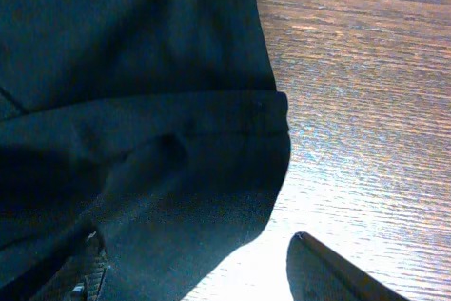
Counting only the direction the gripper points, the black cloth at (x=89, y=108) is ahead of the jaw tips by 4.9 cm.
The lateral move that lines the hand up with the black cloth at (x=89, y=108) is 4.3 cm to the left.
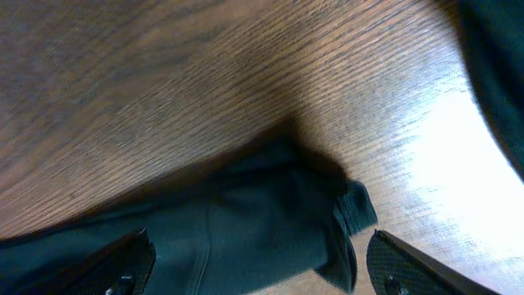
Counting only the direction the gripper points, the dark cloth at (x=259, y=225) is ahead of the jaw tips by 3.3 cm.
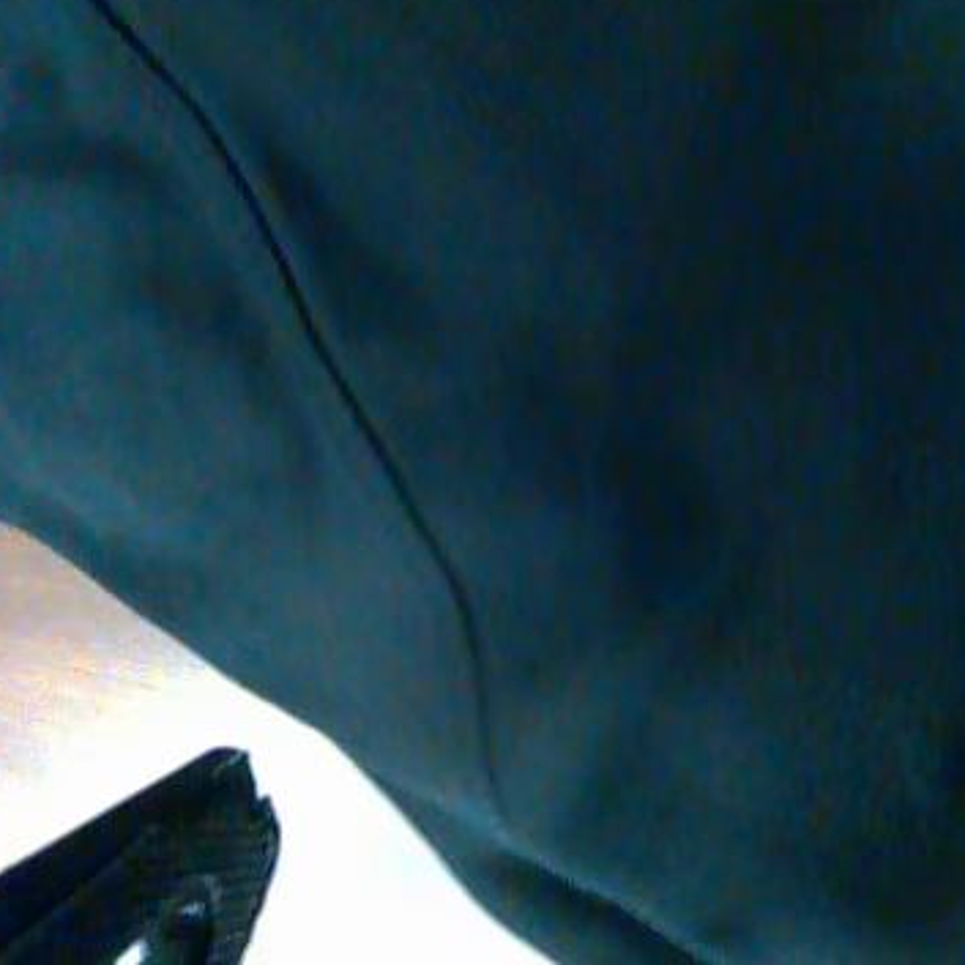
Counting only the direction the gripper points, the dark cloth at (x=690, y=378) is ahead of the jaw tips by 1.8 cm.
